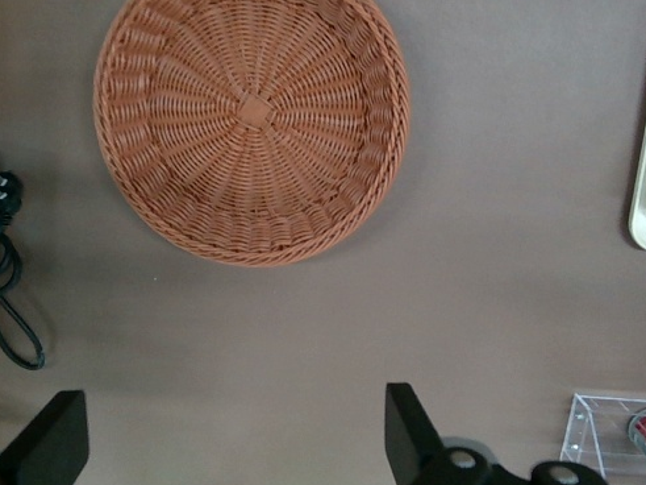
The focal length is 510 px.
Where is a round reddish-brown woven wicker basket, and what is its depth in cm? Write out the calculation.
Position in the image: (253, 104)
Endpoints: (95, 104), (408, 104)
Span in the image = 408 - 95 = 313 px
True span ≈ 28.9 cm
Distance = focal length * true span / span in the image = 510 * 28.9 / 313 = 47.1 cm
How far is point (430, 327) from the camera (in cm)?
57.3
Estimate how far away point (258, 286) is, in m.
0.567
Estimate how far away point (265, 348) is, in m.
0.584
